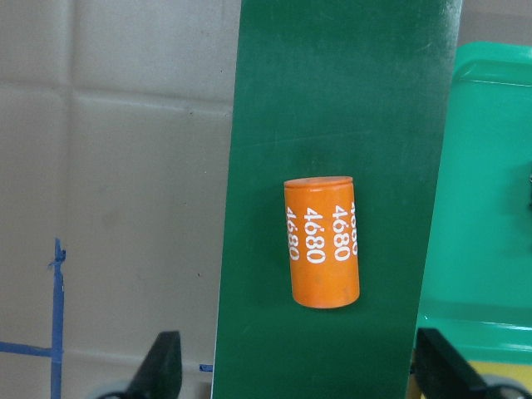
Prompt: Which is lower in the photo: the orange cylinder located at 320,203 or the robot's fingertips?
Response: The robot's fingertips.

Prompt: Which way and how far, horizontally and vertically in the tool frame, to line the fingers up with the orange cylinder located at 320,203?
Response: Right by 2.0 cm / up by 4.9 cm.

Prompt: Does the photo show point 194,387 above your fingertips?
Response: No.

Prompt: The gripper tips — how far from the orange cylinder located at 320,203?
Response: 9.9 cm.

